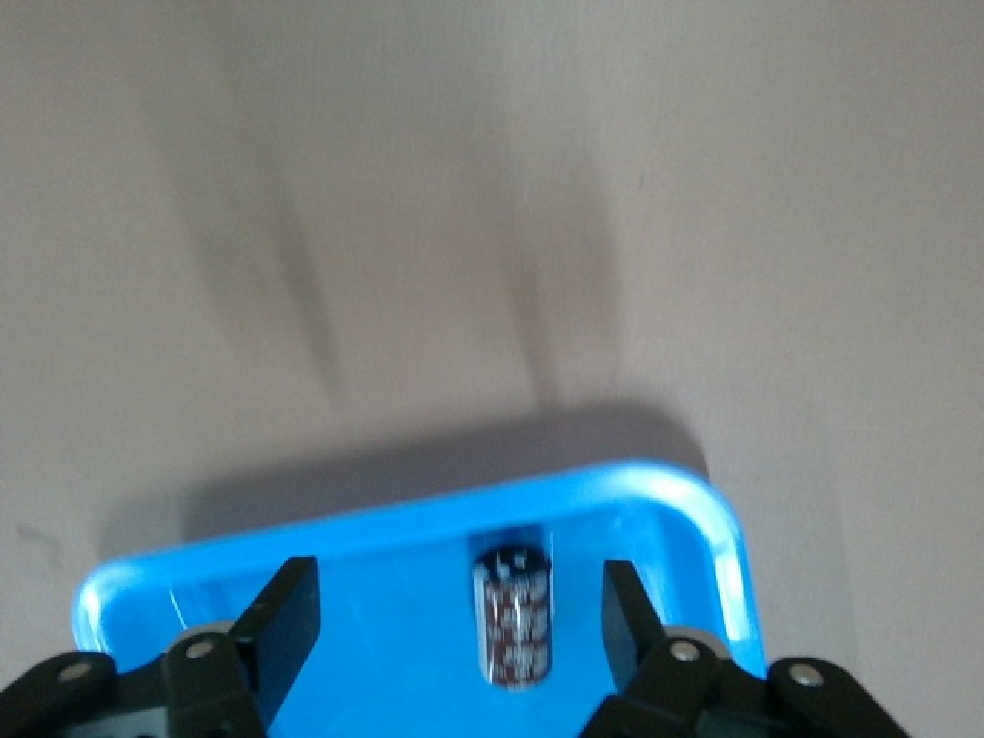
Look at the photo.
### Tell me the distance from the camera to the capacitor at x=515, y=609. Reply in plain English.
The capacitor at x=515, y=609 is at a depth of 21.5 cm.

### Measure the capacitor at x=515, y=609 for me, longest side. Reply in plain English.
Physically, the capacitor at x=515, y=609 is about 5.3 cm in length.

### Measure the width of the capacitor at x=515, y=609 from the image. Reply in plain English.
The estimated width of the capacitor at x=515, y=609 is 2.8 cm.

